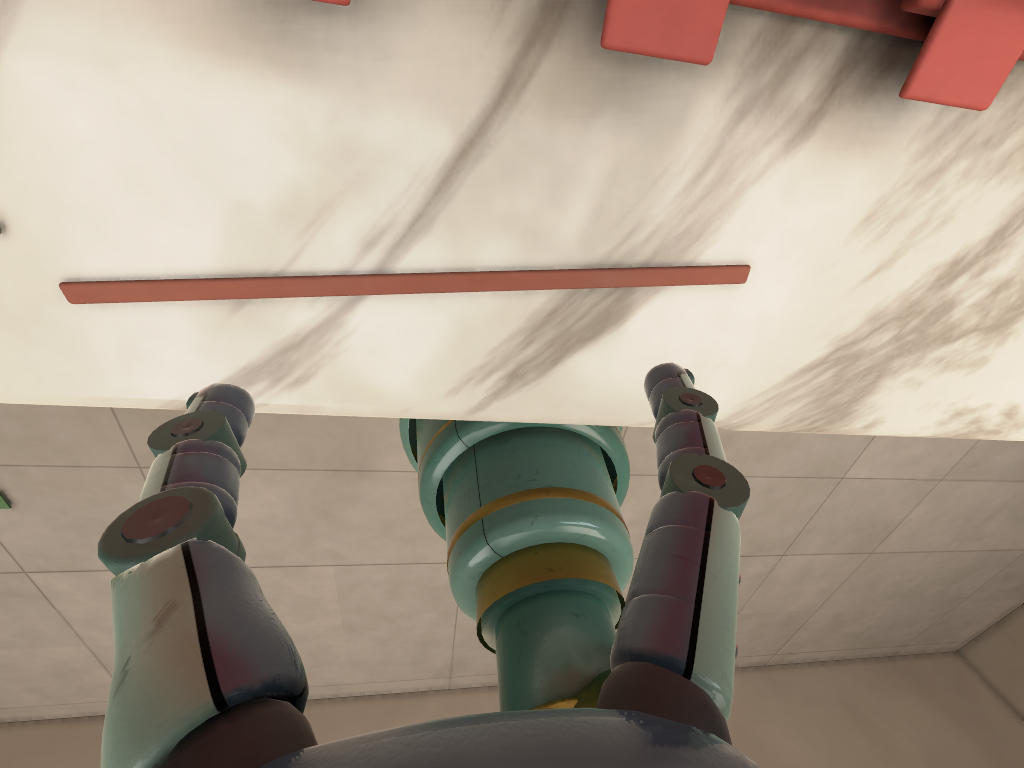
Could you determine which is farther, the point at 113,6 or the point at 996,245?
the point at 996,245

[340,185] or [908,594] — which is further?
[908,594]

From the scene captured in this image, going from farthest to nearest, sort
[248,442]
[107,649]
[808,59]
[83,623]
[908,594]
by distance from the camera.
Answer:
1. [908,594]
2. [107,649]
3. [83,623]
4. [248,442]
5. [808,59]

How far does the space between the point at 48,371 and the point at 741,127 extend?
277 millimetres

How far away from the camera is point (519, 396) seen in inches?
7.39

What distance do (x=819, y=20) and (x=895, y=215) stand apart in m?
0.086

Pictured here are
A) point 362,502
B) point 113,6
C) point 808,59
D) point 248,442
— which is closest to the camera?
point 113,6

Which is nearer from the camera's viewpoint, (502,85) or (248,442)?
(502,85)

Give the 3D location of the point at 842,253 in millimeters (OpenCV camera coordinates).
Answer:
(141, -56, 168)

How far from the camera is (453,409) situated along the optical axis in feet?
0.614

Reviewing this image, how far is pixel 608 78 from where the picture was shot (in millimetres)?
126

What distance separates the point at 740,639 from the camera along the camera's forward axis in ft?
6.742

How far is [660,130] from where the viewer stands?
13.6 centimetres

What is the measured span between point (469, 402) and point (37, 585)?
1.948 meters

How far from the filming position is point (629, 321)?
6.82 inches

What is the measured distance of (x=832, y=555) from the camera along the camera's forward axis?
1717 mm

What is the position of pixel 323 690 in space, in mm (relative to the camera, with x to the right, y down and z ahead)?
(-878, 1427, 1835)

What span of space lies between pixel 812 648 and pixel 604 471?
281.1 centimetres

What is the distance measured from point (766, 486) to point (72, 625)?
8.210 feet

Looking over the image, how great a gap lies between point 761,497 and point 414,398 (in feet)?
5.376

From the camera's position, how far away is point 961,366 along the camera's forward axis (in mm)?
210

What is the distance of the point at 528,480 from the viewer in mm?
332

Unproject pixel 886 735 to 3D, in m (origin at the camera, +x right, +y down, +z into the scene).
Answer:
(1.948, 1.829, 2.051)
